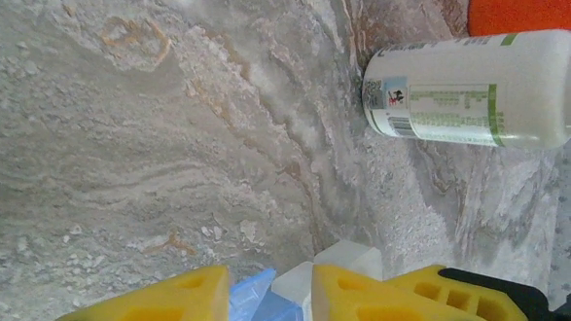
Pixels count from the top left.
**Question:** With view-space z negative in front of the camera, would the white bottle located at (498, 89) or the orange bottle located at (526, 1) have a z of smaller magnitude? Answer the orange bottle located at (526, 1) or the white bottle located at (498, 89). Return JSON.
**Answer:** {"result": "the white bottle"}

**Question:** In 'the white bottle located at (498, 89) is ___ the camera than the orange bottle located at (526, 1)', which phrase, closer to or farther from, would make the sentence right? Return JSON.
**Answer:** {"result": "closer to"}

**Question:** I want a half-size crop that excludes the white bottle located at (498, 89). Which half do I discard, right or left? Return JSON.
**Answer:** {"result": "right"}

